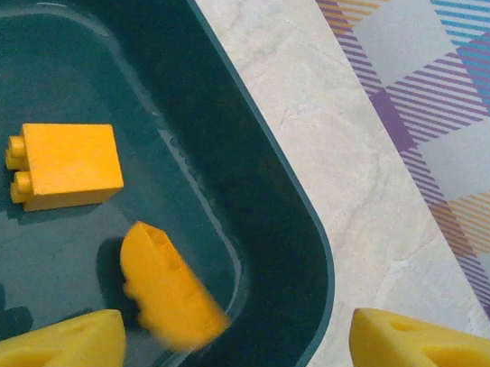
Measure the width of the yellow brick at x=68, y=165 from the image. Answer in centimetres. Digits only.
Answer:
5
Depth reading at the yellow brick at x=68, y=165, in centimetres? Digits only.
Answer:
15
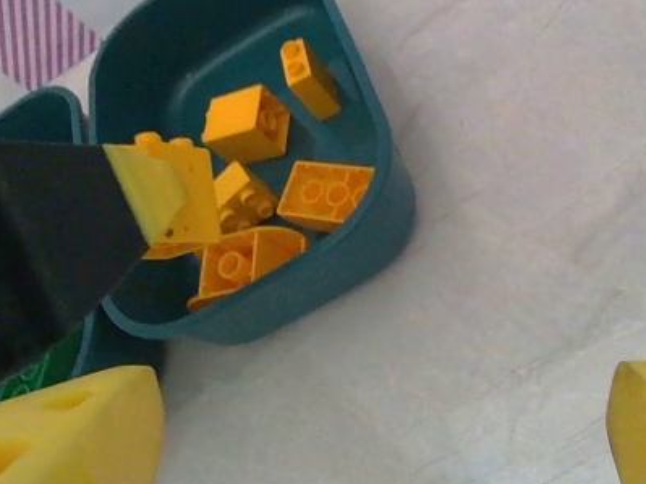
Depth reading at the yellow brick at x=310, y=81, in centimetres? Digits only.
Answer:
36
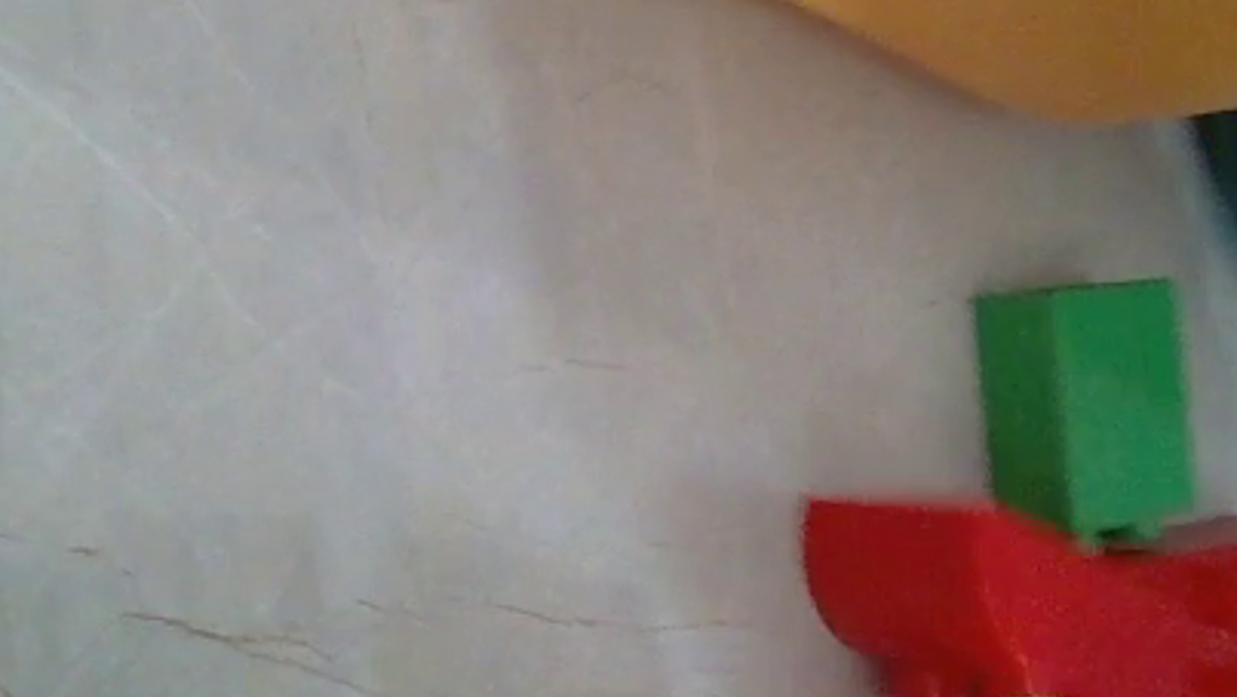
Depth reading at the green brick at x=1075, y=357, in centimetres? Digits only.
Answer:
19
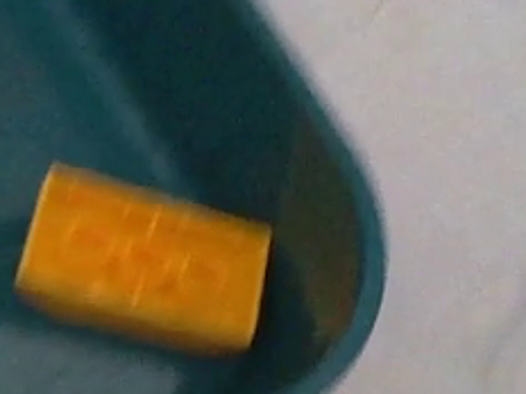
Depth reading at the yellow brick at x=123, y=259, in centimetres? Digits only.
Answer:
24
